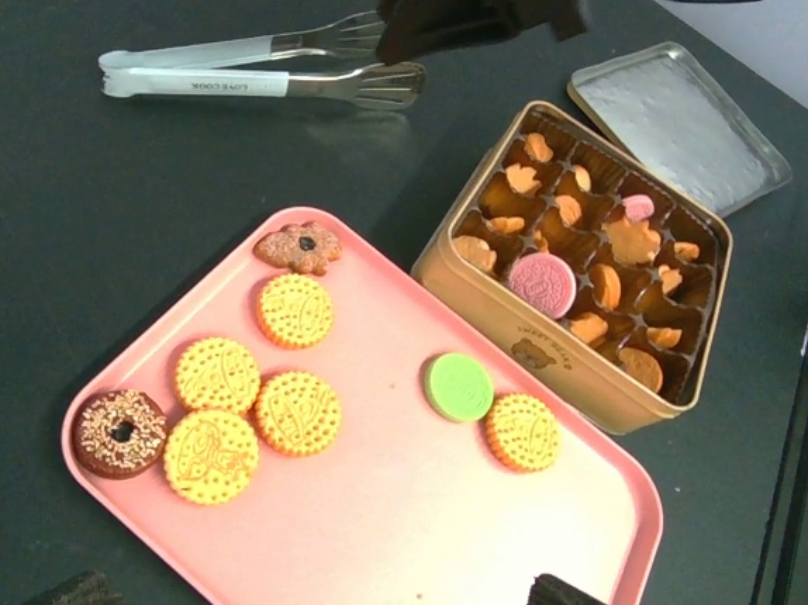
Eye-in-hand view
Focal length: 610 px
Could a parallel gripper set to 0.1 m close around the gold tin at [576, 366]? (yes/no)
No.
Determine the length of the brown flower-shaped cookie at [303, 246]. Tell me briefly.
around 0.049 m
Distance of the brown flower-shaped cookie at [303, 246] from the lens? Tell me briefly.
Roughly 0.387 m from the viewpoint.
